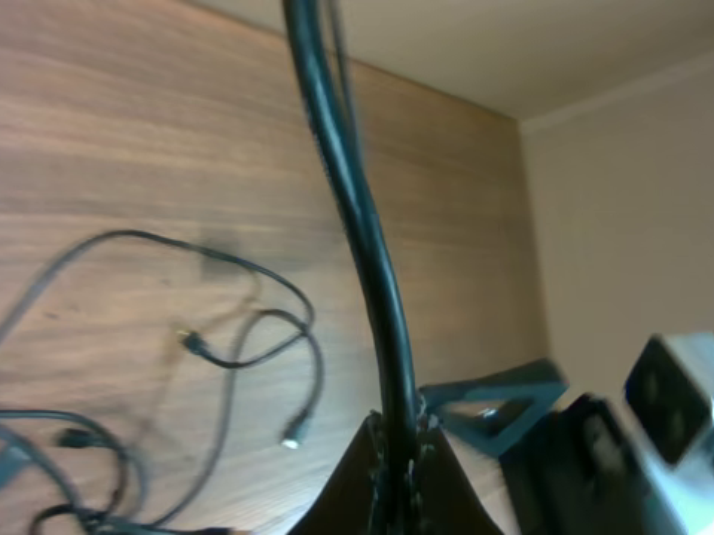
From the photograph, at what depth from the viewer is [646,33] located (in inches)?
24.99

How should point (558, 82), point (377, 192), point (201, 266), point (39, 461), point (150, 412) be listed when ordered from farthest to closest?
point (558, 82) > point (377, 192) > point (201, 266) > point (150, 412) > point (39, 461)

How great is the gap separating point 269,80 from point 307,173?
0.113 meters

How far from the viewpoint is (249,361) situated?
508 millimetres

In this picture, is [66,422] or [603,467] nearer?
[603,467]

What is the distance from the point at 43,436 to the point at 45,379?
0.043m

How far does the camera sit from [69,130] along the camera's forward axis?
437 mm

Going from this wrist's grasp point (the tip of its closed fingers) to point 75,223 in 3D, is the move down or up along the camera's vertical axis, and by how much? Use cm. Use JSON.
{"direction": "up", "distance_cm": 7.1}

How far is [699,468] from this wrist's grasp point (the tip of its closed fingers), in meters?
0.147

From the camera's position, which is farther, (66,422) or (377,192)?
(377,192)

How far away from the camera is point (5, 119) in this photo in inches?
16.11

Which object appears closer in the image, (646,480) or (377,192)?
(646,480)

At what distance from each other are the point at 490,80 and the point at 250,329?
0.541m

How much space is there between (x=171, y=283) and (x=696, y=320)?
2.437 feet

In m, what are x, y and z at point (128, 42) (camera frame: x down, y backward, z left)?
(-0.214, -0.478, 0.215)

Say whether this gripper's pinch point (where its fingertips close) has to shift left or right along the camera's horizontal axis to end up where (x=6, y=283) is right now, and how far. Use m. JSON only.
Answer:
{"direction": "left", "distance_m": 0.275}

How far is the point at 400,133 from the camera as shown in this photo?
2.318ft

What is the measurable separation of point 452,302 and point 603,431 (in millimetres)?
520

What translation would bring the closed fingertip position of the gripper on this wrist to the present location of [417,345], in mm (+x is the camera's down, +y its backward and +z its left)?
(74, -571, -76)

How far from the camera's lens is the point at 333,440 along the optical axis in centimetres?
56.0

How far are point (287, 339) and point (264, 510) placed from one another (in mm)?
173

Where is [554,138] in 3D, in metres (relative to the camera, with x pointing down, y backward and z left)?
(-0.243, -0.875, -0.371)

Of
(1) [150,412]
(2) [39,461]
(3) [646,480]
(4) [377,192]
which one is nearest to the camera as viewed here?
(3) [646,480]

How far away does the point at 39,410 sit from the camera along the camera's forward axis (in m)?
0.395

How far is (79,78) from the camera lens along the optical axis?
1.468ft

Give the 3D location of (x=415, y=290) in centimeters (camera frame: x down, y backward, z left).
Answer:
(3.3, -67.9, -8.5)

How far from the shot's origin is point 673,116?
0.715 m
